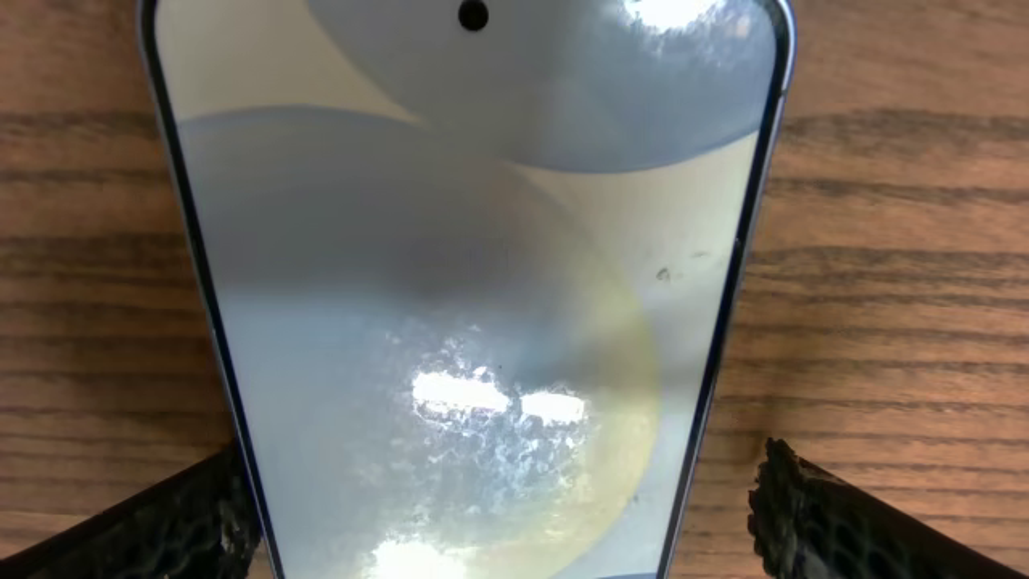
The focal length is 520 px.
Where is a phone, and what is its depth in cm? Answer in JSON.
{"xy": [470, 168], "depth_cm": 6.6}
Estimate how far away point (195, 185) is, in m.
0.065
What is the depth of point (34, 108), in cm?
6.8
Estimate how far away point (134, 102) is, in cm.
6.8
